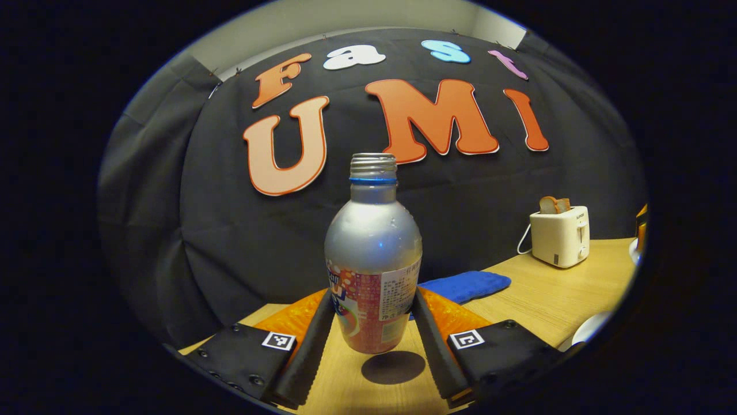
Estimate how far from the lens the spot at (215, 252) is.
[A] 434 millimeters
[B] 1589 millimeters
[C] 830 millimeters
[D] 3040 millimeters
[A] 434 millimeters
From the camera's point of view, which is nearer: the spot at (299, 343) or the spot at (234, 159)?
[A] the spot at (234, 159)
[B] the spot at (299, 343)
[B] the spot at (299, 343)
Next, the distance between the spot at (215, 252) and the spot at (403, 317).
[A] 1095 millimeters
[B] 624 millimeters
[B] 624 millimeters
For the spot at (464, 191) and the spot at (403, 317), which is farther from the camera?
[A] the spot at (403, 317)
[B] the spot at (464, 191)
[B] the spot at (464, 191)
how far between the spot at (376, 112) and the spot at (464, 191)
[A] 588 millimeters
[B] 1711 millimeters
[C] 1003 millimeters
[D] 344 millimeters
[D] 344 millimeters
